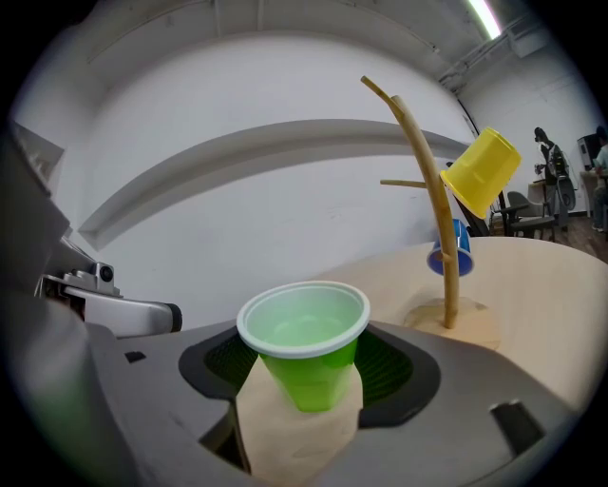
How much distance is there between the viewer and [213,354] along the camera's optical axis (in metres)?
0.056

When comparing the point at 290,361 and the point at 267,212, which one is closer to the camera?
the point at 290,361

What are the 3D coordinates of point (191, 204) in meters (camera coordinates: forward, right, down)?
(0.613, -0.584, -0.213)

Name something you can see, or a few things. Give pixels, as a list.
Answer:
- green cup [307, 347]
- blue cup [463, 243]

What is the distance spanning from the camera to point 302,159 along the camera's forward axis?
0.731 meters

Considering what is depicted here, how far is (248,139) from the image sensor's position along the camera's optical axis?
588 millimetres

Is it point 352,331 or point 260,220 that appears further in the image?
point 260,220

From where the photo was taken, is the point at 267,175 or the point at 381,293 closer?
the point at 381,293

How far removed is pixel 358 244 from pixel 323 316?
741 millimetres

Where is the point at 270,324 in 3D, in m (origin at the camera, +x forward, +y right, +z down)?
(0.103, -0.027, 0.063)

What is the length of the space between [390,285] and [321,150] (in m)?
0.790

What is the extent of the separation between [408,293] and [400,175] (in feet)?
3.170

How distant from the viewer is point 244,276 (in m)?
0.664

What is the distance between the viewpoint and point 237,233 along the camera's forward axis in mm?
661

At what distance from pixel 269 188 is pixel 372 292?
64.8 centimetres

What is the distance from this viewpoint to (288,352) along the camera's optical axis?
0.208 feet

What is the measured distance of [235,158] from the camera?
0.659 meters

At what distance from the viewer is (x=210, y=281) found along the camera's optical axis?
2.063ft
